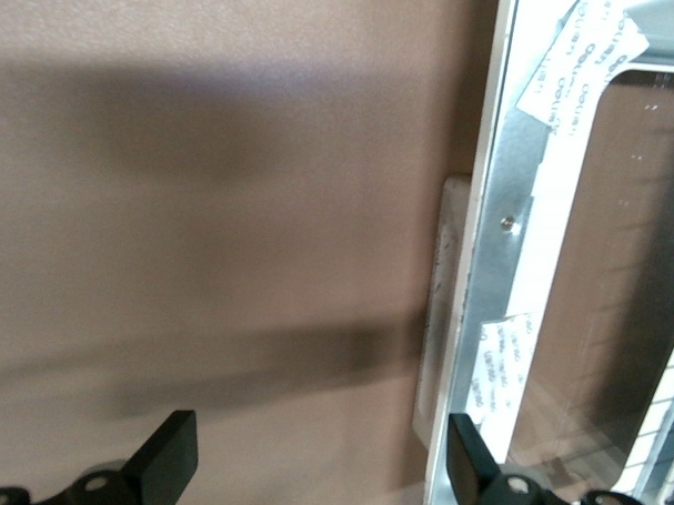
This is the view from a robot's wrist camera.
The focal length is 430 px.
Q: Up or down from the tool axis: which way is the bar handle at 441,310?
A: up
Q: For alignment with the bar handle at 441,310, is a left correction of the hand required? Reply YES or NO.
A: NO
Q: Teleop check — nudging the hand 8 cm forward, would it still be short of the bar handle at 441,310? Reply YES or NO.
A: NO
